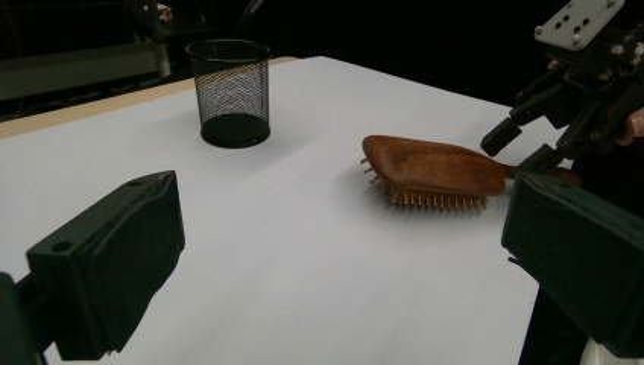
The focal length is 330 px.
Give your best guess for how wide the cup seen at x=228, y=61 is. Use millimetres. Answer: That'd be about 75 mm.
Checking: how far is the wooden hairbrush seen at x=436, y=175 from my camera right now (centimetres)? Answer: The camera is 28.4 cm from the wooden hairbrush seen at x=436, y=175.
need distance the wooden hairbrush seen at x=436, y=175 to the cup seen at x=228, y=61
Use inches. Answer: roughly 8.7 in
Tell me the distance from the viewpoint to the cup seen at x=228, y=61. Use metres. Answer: Roughly 0.314 m from the viewpoint.
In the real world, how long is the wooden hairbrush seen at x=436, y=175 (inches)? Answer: Maybe 4.9 in.
